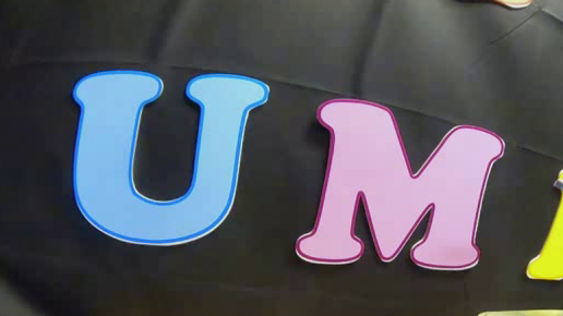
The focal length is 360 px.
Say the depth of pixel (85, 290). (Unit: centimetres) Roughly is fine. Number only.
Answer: 56
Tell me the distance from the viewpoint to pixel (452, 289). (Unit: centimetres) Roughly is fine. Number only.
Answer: 56
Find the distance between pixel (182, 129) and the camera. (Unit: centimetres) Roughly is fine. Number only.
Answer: 56
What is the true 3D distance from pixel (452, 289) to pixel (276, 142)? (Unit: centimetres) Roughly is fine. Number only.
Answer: 45
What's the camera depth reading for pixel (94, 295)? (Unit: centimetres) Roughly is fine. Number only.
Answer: 56
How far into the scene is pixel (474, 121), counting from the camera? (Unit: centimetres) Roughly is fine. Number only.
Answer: 60
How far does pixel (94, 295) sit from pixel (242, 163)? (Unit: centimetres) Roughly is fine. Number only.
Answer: 40
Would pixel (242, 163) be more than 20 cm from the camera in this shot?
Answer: Yes
